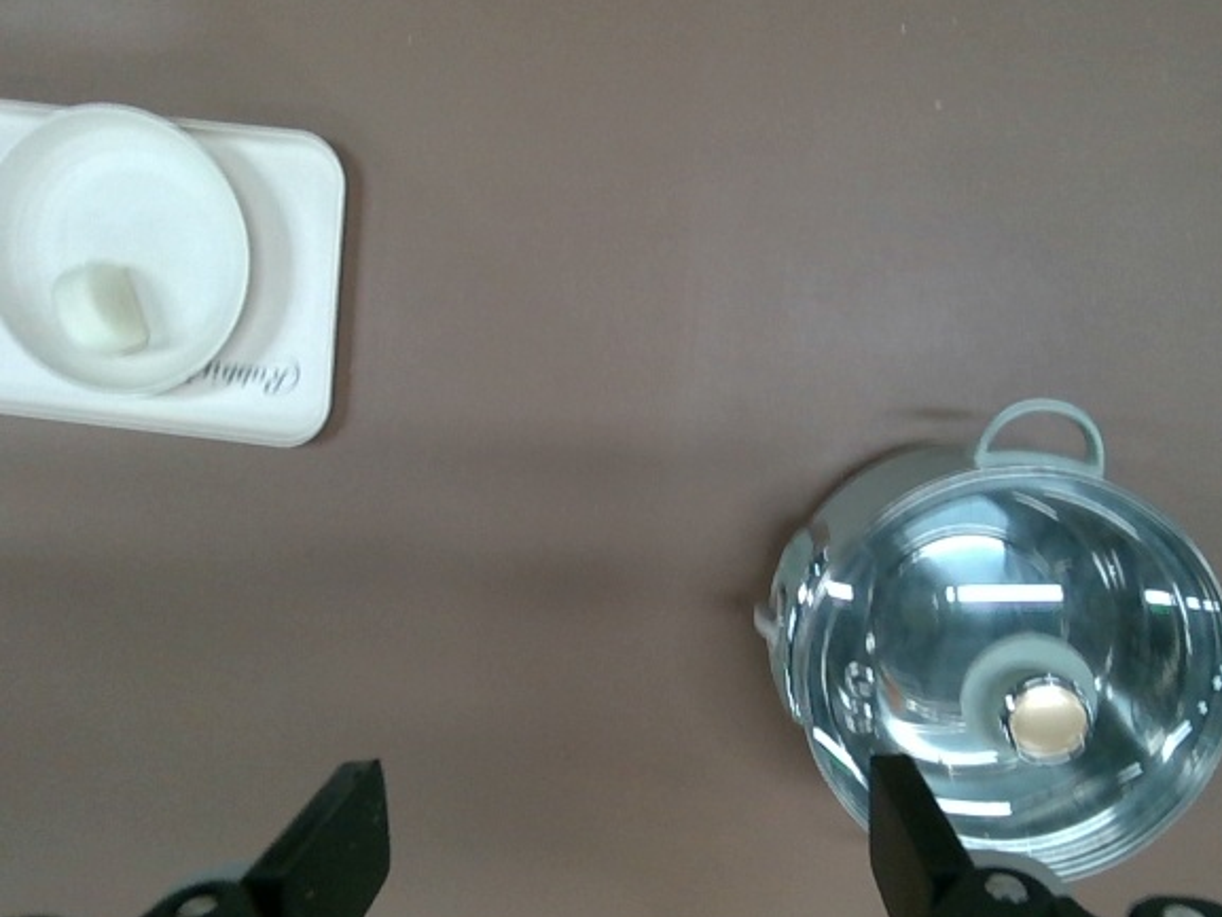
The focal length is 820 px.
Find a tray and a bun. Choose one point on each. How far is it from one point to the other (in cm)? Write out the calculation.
Tray: pixel (291, 369), depth ≈ 59.6 cm
Bun: pixel (104, 308), depth ≈ 59.6 cm
Offset across the image ≈ 14.6 cm
Depth offset = 59.6 − 59.6 = 0.0 cm
Straight-line distance = √(offset across the image² + depth offset²) = √(14.6² + 0.0²) = 14.6 cm
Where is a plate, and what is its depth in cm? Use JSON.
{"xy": [153, 191], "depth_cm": 58.9}
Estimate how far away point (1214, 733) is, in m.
0.456
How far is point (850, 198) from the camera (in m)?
0.560
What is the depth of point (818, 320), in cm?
57.1
